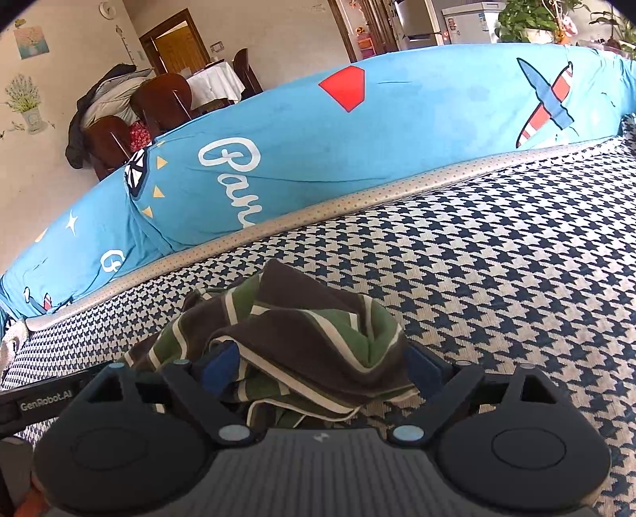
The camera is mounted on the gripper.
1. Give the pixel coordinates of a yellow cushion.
I can't spot any yellow cushion.
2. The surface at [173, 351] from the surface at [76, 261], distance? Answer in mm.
~463 mm
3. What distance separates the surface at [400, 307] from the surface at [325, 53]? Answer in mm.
Somewhere around 4065 mm.
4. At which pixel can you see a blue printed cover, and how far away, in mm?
[398, 131], 334 mm
